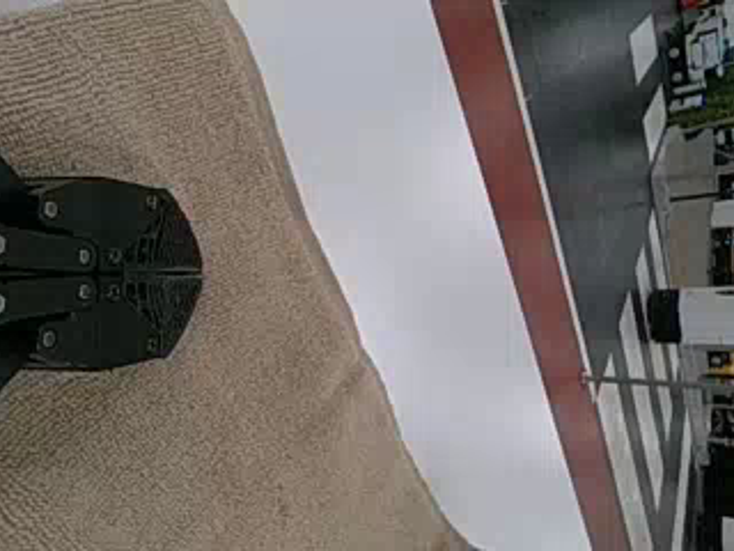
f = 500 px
Operator: What margin of depth does the surface at column 572, row 524 have over the surface at column 377, row 79? Reply in plain English.
Robot: Estimated 9.6 inches.
Operator: What's the range from the camera to the surface at column 372, row 74? Reply in plain English.
Robot: I'd say 13.0 inches.
Operator: what is distance between the surface at column 572, row 524 and the surface at column 670, row 398
Reply in plain English.
Robot: 263.7 inches
